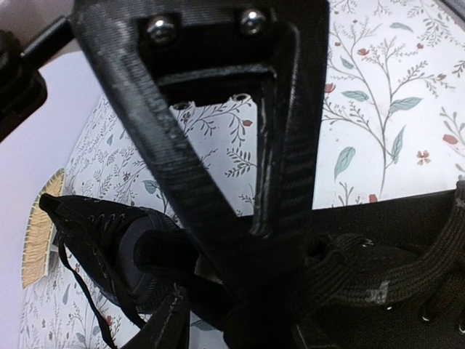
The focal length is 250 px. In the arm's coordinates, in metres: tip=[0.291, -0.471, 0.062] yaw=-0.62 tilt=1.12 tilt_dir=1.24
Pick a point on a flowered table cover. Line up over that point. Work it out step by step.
Flowered table cover: at (393, 139)
Where the gripper would land: (278, 302)
Error right in the picture ≈ 0.095 m
Error up in the picture ≈ 0.087 m
Picture right, in the arm's axes = (cos(yaw), sin(yaw)) = (cos(-0.62), sin(-0.62)) = (0.814, -0.581)
Picture up, in the arm's axes = (-sin(yaw), cos(yaw)) = (0.581, 0.814)
Move = error right × picture right + error up × picture up = 0.095 × (0.814, -0.581) + 0.087 × (0.581, 0.814) = (0.128, 0.016) m
Goal = tip + move = (0.291, -0.471) + (0.128, 0.016) = (0.419, -0.455) m
Distance to move = √(0.128² + 0.016²) = 0.129 m
Lined up to begin with (within 0.02 m)? 0.129 ≥ 0.02, so no
